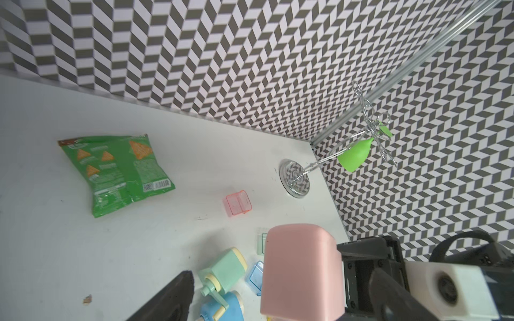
What's the actual width across the tray seen at (238, 203)? Answer in cm. -> 7.9 centimetres
which of the tray seen at (238, 203) and the chips bag seen at (122, 172) does the camera see from farther away -> The tray
